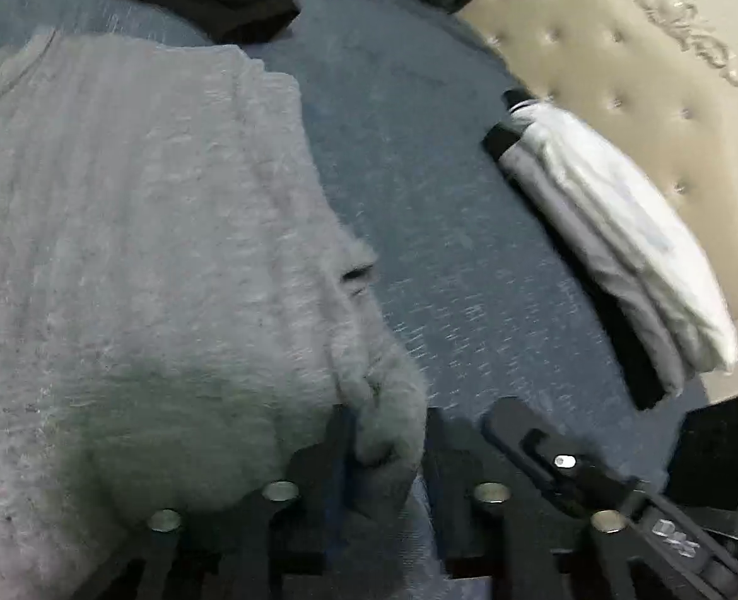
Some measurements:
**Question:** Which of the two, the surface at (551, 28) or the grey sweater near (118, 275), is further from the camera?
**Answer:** The surface at (551, 28) is the more distant one.

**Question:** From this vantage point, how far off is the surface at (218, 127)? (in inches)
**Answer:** The surface at (218, 127) sits about 6.9 inches away.

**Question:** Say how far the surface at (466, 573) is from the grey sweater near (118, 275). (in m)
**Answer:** ~0.140 metres

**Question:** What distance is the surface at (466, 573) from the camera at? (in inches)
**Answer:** Somewhere near 2.5 inches.

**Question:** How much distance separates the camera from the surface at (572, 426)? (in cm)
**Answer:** It's about 27.8 centimetres away.

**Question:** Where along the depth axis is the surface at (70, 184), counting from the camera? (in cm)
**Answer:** I'd say 12.6 centimetres.

